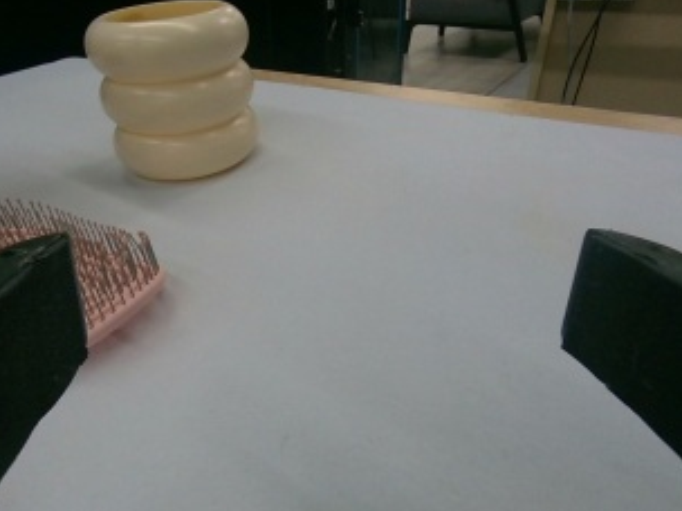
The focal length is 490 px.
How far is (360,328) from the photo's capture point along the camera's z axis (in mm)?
204

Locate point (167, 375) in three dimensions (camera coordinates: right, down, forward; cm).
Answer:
(-6.8, 4.7, 18.3)

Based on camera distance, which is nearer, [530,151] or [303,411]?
[303,411]

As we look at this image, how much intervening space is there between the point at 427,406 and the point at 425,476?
2.6 cm

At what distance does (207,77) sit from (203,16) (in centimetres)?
3.4

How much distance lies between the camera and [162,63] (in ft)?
0.89

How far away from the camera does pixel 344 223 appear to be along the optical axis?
10.78 inches

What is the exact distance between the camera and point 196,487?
0.15m

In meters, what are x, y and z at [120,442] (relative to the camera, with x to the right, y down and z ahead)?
(-0.075, 0.064, 0.159)

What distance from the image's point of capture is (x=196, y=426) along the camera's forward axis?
0.16m

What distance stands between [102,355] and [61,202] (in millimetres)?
160

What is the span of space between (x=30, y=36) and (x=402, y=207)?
128.7 cm

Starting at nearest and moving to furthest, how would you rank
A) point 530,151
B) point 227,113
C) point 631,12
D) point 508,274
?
point 508,274
point 227,113
point 530,151
point 631,12

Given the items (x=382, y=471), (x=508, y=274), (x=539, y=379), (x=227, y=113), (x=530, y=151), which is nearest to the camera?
(x=382, y=471)

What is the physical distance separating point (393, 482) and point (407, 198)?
7.08 inches

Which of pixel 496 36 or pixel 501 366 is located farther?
pixel 496 36

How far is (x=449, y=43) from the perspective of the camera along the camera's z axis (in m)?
3.65

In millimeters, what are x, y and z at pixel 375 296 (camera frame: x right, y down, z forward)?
(15, 18, 220)

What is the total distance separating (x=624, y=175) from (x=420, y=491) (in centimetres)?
24.6

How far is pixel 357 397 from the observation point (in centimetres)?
17.4

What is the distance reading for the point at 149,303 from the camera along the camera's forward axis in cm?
21.8

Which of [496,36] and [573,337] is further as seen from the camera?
[496,36]

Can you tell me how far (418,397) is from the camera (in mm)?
174
